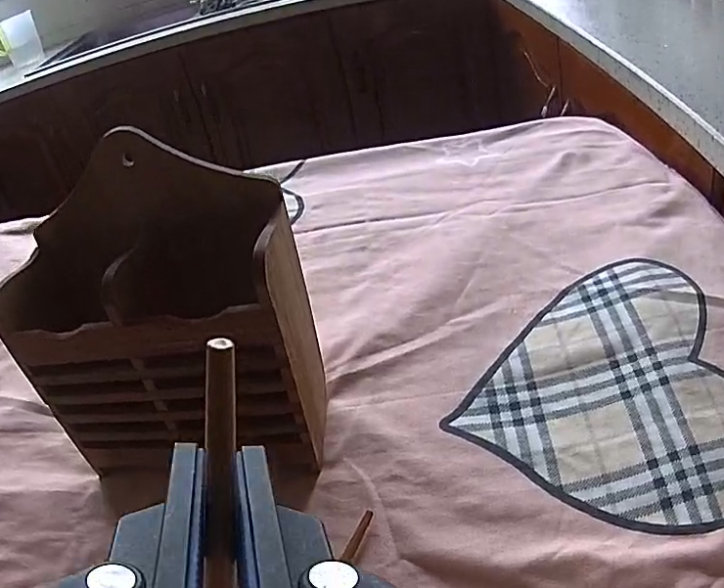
Please tell me whether point (617, 150) or the pink cloth located at (493, 574) is farther from the camera.
point (617, 150)
Estimate the camera's range to the utensil holder located at (170, 339). [centimetres]
26.1 cm
Estimate how far from the lens point (310, 155) is. [centimetres]
142.4 cm
how far between the pink cloth located at (493, 574) and the utensil holder located at (170, 339)
[centimetres]
18.4 cm
closest to cam between point (207, 210) and point (331, 5)?
point (207, 210)
Depth estimate for point (3, 353), please. [centimetres]
44.2 cm
